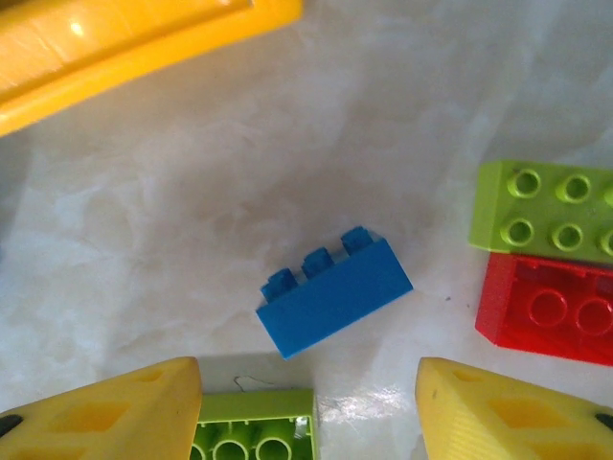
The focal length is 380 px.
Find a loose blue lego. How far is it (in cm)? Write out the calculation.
Position in the image: (335, 303)
Edges: (264, 326), (393, 253)
Size in pixels = sqrt((393 - 264)**2 + (326 - 253)**2) = 148 px
Physical size ~ 4.7 cm
Distance = focal length * physical size / size in pixels = 380 * 4.7 / 148 = 12.1 cm
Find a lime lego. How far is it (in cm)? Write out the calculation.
Position in the image: (546, 206)
Edges: (540, 256), (552, 164)
Size in pixels = sqrt((552 - 540)**2 + (256 - 164)**2) = 93 px
Physical size ~ 3.0 cm
Distance = focal length * physical size / size in pixels = 380 * 3.0 / 93 = 12.3 cm
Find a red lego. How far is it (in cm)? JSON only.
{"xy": [551, 307], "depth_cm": 12.7}
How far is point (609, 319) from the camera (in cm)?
12.6
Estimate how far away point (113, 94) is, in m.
0.150
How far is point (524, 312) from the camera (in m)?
0.127
